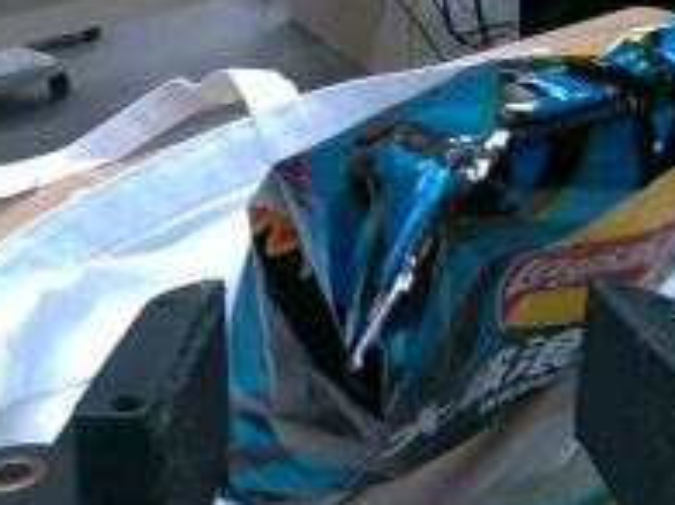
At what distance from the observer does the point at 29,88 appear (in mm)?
1883

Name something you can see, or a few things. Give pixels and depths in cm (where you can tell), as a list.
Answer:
- blue crisp packet [489, 226]
- tote bag [25, 278]: 29.9 cm

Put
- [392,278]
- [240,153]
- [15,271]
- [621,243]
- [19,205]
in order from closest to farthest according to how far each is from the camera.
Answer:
1. [392,278]
2. [621,243]
3. [15,271]
4. [240,153]
5. [19,205]

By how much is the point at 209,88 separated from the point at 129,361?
33.1 cm

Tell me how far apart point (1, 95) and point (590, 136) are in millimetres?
1850

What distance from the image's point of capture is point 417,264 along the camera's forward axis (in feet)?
0.483

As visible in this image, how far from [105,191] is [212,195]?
1.88 inches

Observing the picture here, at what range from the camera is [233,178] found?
1.134 feet

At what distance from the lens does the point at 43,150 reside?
5.392 ft

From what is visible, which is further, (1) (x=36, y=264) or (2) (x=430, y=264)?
(1) (x=36, y=264)

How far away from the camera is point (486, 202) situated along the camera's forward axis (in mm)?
148

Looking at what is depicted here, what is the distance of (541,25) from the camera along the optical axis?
1.545 m

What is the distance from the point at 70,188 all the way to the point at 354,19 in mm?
1539

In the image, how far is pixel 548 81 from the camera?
16.3 cm

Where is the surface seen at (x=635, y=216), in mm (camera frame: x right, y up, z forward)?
(65, 8, 166)

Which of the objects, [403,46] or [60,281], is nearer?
[60,281]

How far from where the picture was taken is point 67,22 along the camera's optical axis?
1376mm

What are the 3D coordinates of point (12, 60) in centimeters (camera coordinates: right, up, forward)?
(-76.6, 45.1, 177.9)
